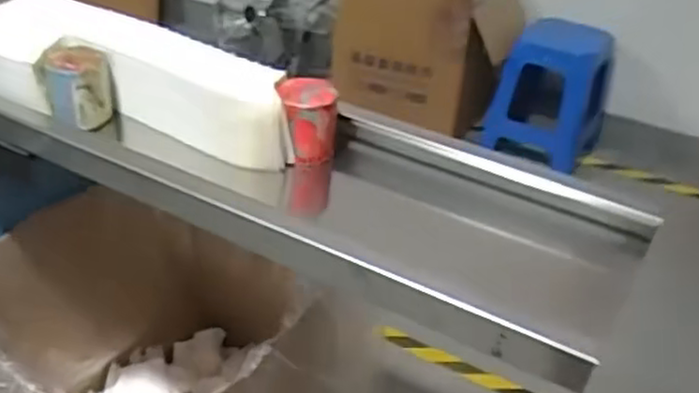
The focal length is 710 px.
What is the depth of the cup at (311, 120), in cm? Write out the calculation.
Endpoints: (297, 76), (320, 164)
Actual size ≈ 12.3 cm
Size in the image = √((320 - 297)² + (164 - 76)²) = 91 px
Distance from the camera = focal length × actual size / size in the image = 710 × 12.3 / 91 = 96.0 cm
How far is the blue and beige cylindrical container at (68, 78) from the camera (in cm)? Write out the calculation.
Endpoints: (75, 38), (75, 128)
Actual size ≈ 12.9 cm
Size in the image = 128 - 38 = 90 px
Distance from the camera = focal length × actual size / size in the image = 710 × 12.9 / 90 = 101.8 cm
